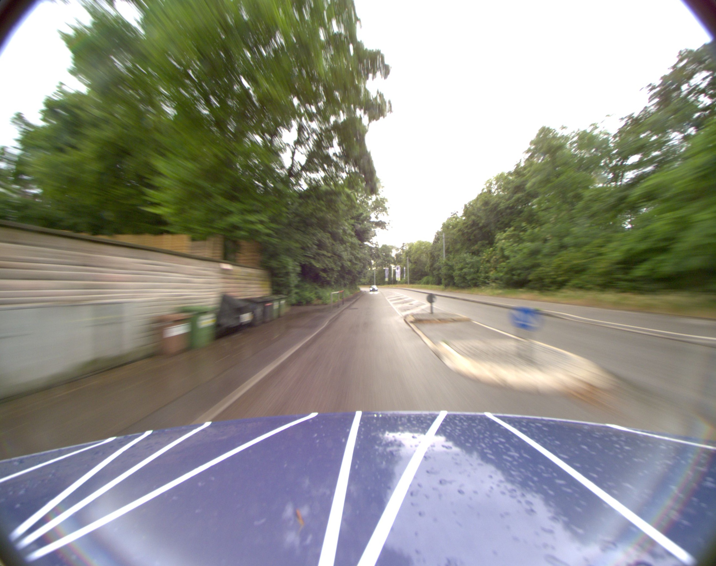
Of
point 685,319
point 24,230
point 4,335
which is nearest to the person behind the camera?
point 4,335

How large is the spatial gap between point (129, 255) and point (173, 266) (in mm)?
1173

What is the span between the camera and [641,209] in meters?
12.7

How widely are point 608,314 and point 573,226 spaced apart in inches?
422

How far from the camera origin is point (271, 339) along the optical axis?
7.87 m

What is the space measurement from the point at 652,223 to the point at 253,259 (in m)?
19.1

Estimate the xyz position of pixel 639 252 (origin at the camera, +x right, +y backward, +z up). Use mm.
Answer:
(11889, -10671, 1408)

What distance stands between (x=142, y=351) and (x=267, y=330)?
426cm

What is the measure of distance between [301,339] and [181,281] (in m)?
3.57

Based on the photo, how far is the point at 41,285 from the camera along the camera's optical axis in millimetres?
3713

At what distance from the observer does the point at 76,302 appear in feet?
13.7

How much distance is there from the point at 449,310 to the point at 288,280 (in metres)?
9.78

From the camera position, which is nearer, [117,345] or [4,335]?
[4,335]

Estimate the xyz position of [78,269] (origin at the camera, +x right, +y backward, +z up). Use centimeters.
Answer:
(-468, -419, 26)

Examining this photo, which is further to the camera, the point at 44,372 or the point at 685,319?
the point at 685,319

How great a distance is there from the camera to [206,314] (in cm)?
629

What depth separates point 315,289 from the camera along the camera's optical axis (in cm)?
2069

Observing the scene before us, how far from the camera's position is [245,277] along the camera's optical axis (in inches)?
383

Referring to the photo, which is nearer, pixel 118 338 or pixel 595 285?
pixel 118 338

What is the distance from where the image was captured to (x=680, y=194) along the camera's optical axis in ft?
31.0

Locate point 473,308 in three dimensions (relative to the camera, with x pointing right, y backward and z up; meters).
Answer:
(7.43, -16.31, -1.45)

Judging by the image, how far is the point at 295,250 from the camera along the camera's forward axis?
1292cm

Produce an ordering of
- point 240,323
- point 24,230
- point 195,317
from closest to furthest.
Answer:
point 195,317
point 240,323
point 24,230
